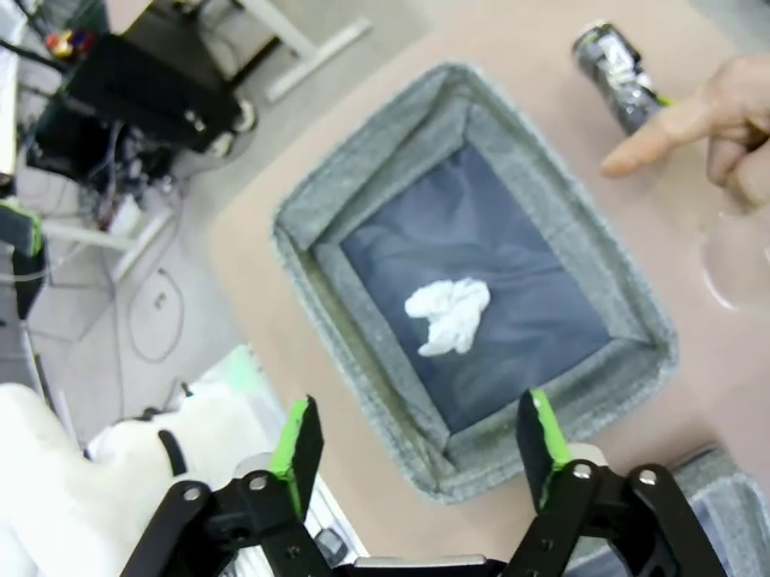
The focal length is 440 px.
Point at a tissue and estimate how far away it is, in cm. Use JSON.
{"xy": [446, 315], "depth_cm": 35.5}
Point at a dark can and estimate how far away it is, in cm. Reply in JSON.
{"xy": [615, 70], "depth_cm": 29.5}
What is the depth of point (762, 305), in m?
0.276
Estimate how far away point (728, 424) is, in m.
0.282
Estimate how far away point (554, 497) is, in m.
0.089
